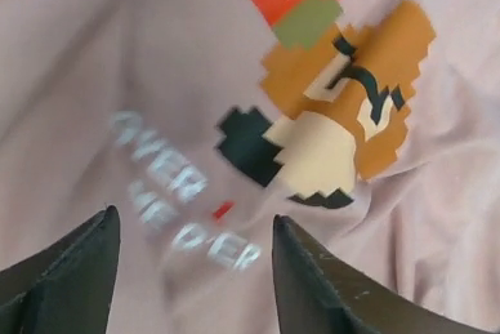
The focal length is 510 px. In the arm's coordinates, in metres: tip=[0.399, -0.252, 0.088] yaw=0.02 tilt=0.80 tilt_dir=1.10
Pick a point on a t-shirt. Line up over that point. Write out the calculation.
T-shirt: at (366, 45)
Spot straight below the gripper: (128, 176)
Offset right in the picture ≈ 0.111 m
Offset up in the picture ≈ 0.056 m
Picture right, in the arm's axes = (cos(yaw), sin(yaw)) = (cos(0.02), sin(0.02)) = (1.000, 0.020)
Picture up, in the arm's axes = (-sin(yaw), cos(yaw)) = (-0.020, 1.000)
Move = offset right × picture right + offset up × picture up = 0.111 × (1.000, 0.020) + 0.056 × (-0.020, 1.000) = (0.110, 0.058) m
Target = tip + move = (0.399, -0.252) + (0.110, 0.058) = (0.509, -0.194) m
Length of the move = √(0.110² + 0.058²) = 0.124 m
Lined up before the move (within 0.02 m)? 0.124 ≥ 0.02, so no
